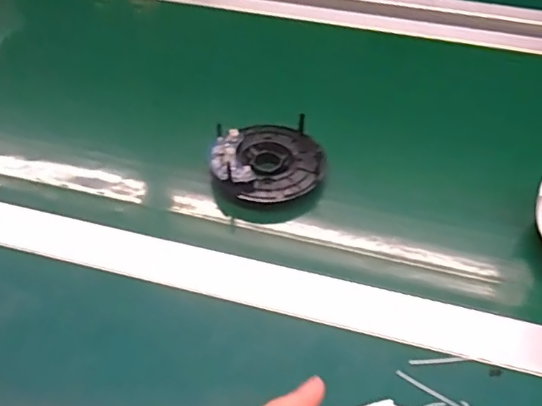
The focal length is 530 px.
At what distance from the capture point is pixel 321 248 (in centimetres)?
42.8

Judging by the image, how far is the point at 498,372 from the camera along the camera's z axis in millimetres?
347

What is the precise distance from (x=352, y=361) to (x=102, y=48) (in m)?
1.005

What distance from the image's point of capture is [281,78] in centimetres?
128.3

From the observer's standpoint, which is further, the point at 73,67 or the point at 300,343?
the point at 73,67

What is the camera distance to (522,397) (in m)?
0.334

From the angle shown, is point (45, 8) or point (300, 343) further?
point (45, 8)

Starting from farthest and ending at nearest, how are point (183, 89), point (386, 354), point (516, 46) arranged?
point (183, 89) > point (516, 46) > point (386, 354)

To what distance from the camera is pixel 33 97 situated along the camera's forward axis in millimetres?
1115

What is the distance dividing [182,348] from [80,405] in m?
0.073

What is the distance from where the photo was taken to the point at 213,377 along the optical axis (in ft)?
1.180

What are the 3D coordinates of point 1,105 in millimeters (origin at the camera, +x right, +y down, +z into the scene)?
(-535, -194, 1078)

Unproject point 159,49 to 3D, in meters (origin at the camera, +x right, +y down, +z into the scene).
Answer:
(-0.251, -0.347, 1.215)

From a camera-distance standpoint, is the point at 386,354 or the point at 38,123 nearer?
the point at 386,354

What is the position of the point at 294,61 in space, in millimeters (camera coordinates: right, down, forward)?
(56, -333, 1255)

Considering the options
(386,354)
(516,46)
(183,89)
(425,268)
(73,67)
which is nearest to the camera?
(386,354)

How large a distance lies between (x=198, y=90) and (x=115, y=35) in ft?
0.742

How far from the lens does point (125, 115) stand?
1.277m

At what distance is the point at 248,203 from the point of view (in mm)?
466

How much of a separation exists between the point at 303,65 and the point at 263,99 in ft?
0.454

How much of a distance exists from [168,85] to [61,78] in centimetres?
24.1

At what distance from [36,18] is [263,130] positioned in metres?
0.727

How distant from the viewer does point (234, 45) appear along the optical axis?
48.70 inches
